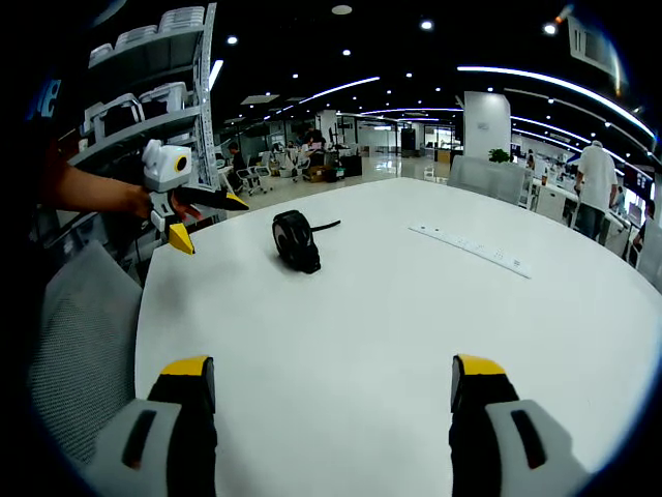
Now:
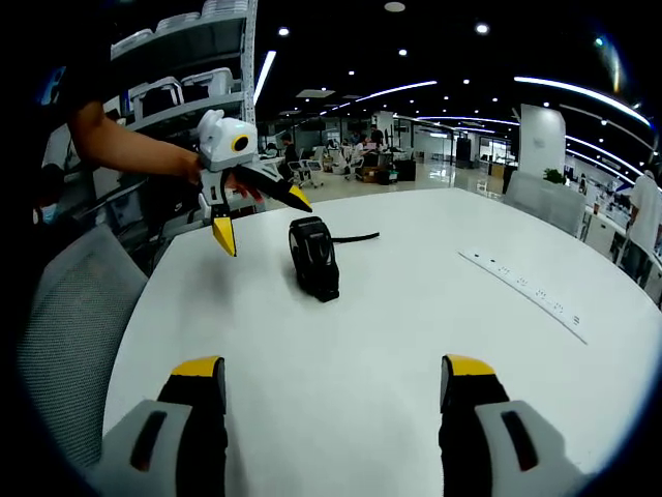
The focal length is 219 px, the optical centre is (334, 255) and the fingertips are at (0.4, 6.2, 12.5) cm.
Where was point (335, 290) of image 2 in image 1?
[318, 263]
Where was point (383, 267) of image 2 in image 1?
[350, 250]
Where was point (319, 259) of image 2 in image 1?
[303, 240]
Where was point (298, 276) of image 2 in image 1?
[284, 260]
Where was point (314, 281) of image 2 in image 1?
[301, 258]
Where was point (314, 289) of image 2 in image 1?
[301, 265]
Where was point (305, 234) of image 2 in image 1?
[290, 223]
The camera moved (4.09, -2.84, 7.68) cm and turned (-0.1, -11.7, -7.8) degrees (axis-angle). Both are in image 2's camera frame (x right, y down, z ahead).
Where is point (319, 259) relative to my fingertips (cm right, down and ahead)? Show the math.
In image 1: (303, 240)
Lens distortion: small
Corrected for the turn = (303, 240) rotated by (0.1, 11.7, 7.8) degrees = (350, 239)
Disparity in x = 350 - 319 = 31 px
Pixels from centre = 350 - 334 = 16 px
Depth = (focal length · move right - pixels from centre · move ahead) / disparity = (219 · 4.09 - 16 · 7.68) / 31 = (895.71 - 122.88) / 31 = 772.83 / 31 = 24.9 cm
Right of the camera = (x - centre x) · depth / focal length = (319 - 334) · 24.9 / 219 = -1.7 cm
Down from the camera = (y - centre y) · depth / focal length = (259 - 255) · 24.9 / 219 = 0.5 cm
Offset = (right, down, depth) - fingertips = (-1.7, 0.5, 24.9) - (0.4, 6.2, 12.5) = (-2.1, -5.7, 12.4) cm
Would closing now pinch that exact spot? no
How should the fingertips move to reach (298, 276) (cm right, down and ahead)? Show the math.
In image 1: (284, 260)
Lens distortion: small
Corrected for the turn = (284, 260) rotated by (0.1, 11.7, 7.8) degrees = (329, 256)
Disparity in x = 329 - 298 = 31 px
Pixels from centre = 329 - 334 = -5 px
Depth = (focal length · move right - pixels from centre · move ahead) / disparity = (219 · 4.09 - (-5) · 7.68) / 31 = (895.71 - (-38.4)) / 31 = 934.11 / 31 = 30.1 cm
Right of the camera ≈ -5.1 cm
Down from the camera ≈ 3.0 cm
Offset = (right, down, depth) - fingertips = (-5.1, 3.0, 30.1) - (0.4, 6.2, 12.5) = (-5.5, -3.2, 17.6) cm
Would closing now pinch that exact spot? no
